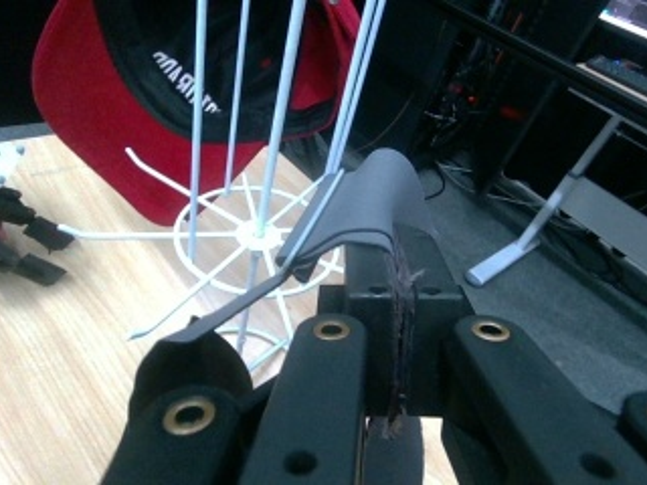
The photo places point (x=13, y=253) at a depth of thirty-nine centimetres.
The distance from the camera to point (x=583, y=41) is one hundred thirty-one centimetres.
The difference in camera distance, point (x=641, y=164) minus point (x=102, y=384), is one hundred sixteen centimetres.
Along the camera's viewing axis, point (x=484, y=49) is one hundred eighty-two centimetres out.
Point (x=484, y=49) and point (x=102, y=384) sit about one hundred ninety-two centimetres from each other.
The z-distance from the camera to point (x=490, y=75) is one hundred eighty-six centimetres.
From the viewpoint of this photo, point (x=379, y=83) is one hundred seventy centimetres away.
